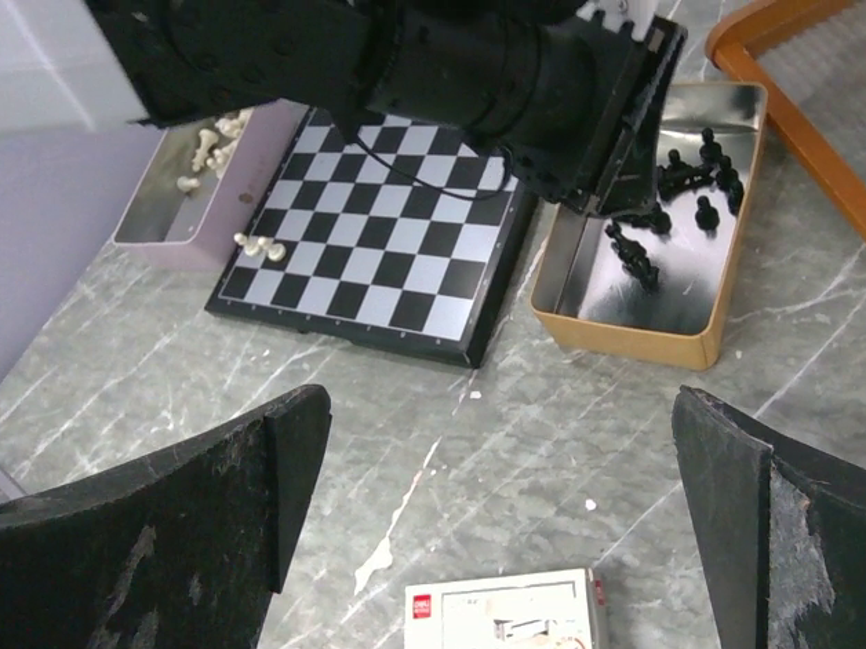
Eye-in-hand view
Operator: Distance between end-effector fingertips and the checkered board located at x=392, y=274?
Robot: That's about 34.6 centimetres.
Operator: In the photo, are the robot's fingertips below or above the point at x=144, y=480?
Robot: In the photo, the robot's fingertips are above the point at x=144, y=480.
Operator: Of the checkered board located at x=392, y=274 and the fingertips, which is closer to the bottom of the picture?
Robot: The fingertips are closer to the bottom edge than the checkered board located at x=392, y=274.
